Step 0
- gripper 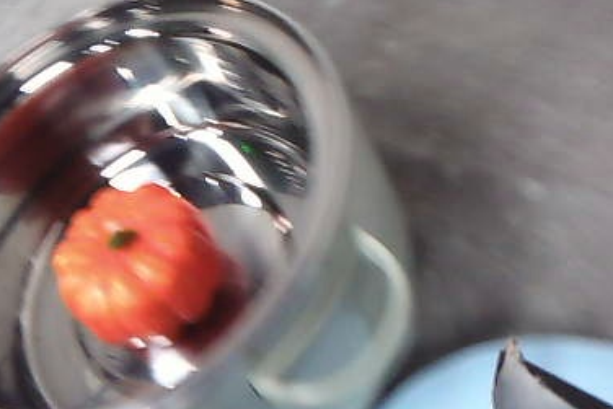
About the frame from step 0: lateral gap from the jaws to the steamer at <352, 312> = Right by 0.044 m
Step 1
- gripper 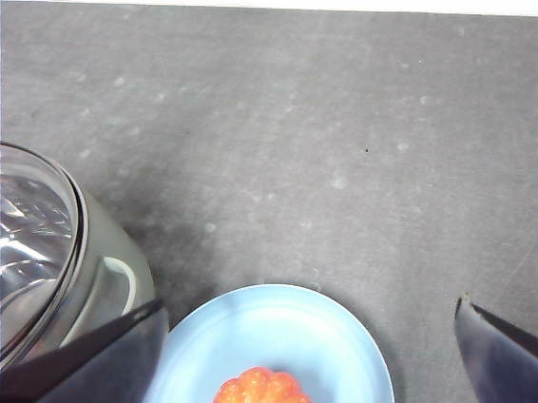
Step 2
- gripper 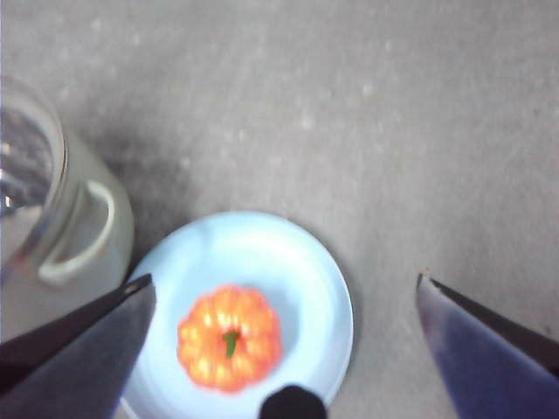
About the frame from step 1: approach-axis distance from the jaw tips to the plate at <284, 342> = 0.191 m
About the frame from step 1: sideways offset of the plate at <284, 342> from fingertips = Left by 0.023 m
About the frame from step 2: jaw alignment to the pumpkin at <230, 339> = Left by 0.040 m, down by 0.117 m
